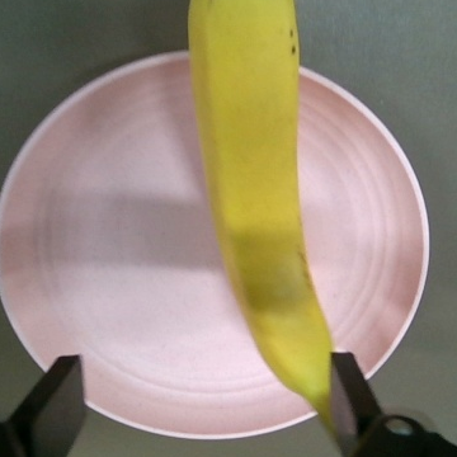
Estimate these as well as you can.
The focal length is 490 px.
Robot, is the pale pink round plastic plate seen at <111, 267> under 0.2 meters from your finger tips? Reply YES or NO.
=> YES.
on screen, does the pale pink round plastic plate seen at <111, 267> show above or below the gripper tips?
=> Above.
